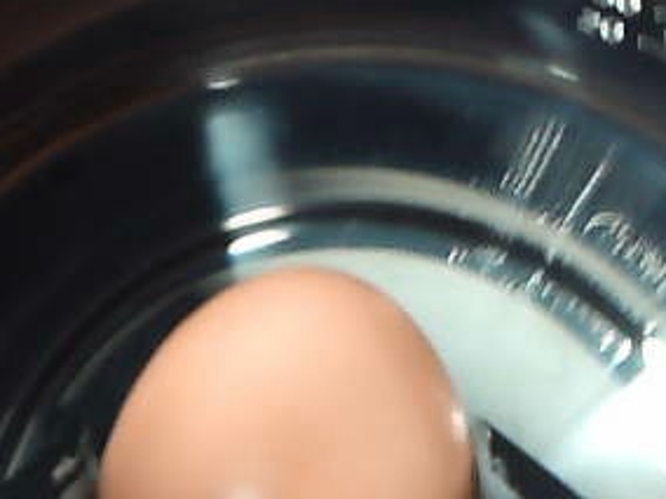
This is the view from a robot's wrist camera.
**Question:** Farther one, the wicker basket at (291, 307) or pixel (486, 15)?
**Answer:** I can't see the wicker basket here.

